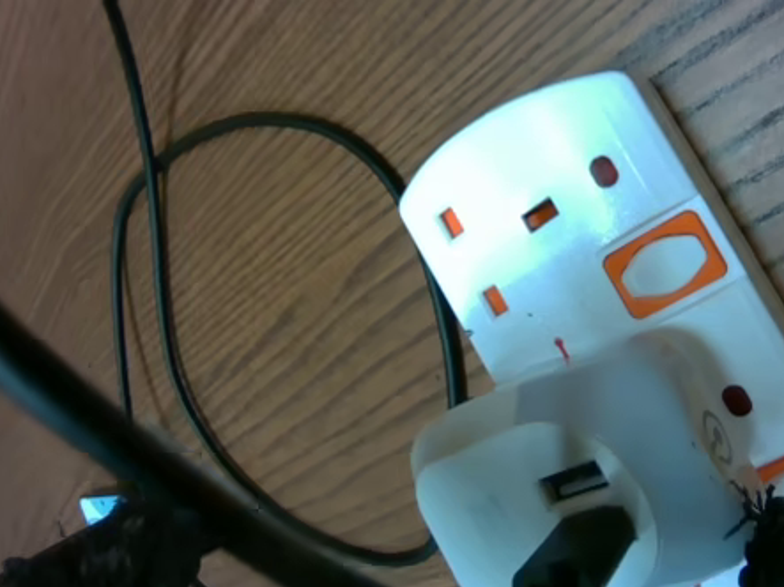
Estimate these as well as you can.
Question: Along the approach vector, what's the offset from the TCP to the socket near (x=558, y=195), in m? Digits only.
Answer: 0.053

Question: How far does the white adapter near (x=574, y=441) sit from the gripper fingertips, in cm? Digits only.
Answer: 2.2

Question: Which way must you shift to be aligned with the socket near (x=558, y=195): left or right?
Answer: right

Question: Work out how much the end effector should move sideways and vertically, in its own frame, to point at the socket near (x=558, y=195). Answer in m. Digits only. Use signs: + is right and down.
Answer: 0.017, -0.043

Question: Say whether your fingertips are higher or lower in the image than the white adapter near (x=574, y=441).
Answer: lower

